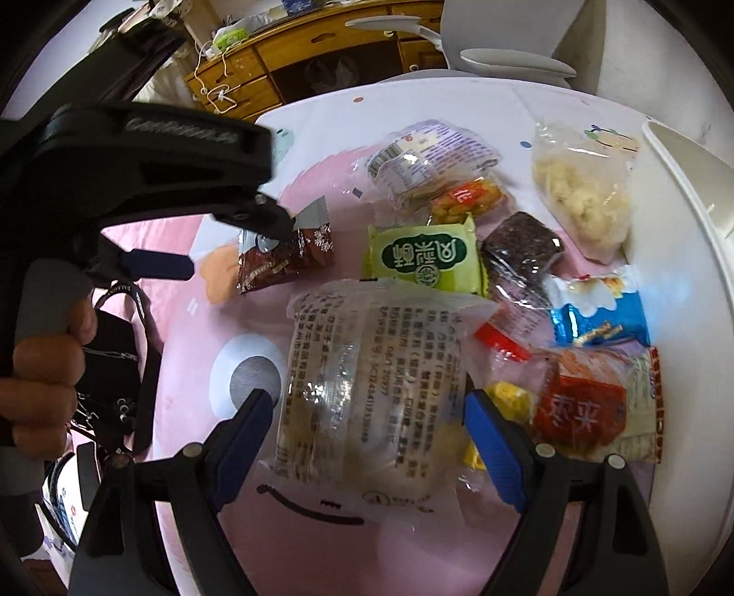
between the spot at pixel (405, 110) and the spot at pixel (477, 212) which is further from camera Answer: the spot at pixel (405, 110)
Who is nearer to the camera, the spot at pixel (259, 492) or the spot at pixel (358, 340)? Answer: the spot at pixel (358, 340)
What is the range offset of the spot at pixel (347, 148) behind the spot at pixel (244, 341)? (in metres) Answer: 0.046 m
